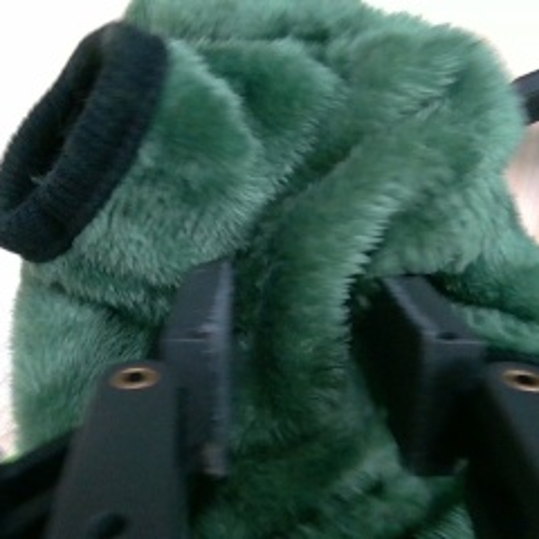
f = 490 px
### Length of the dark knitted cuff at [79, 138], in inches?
roughly 1.9 inches

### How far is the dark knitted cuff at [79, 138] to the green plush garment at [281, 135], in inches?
roughly 1.6 inches

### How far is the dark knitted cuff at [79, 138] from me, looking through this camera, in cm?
roughly 9.1 centimeters

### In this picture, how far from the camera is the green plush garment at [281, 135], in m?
roughly 0.104 meters

